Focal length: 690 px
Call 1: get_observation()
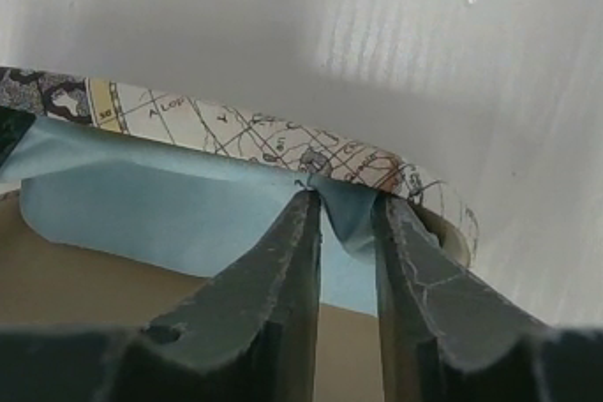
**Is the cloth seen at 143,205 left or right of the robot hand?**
left

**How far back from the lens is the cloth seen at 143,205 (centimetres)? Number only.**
19.7

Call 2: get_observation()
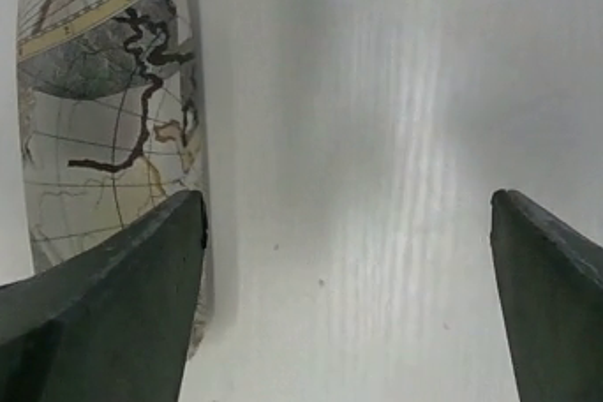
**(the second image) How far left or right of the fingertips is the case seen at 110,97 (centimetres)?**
left: 7.7

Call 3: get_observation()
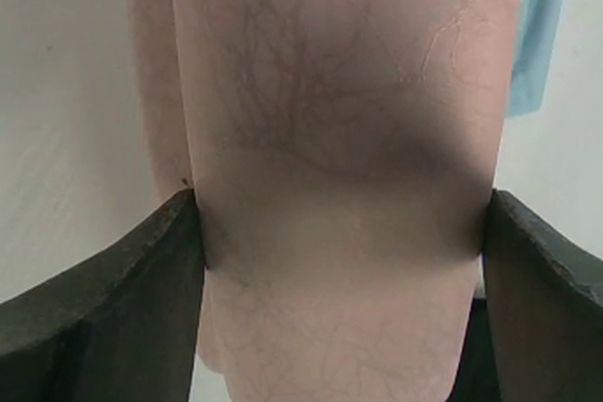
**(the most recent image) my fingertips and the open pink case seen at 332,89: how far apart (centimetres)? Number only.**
4.2

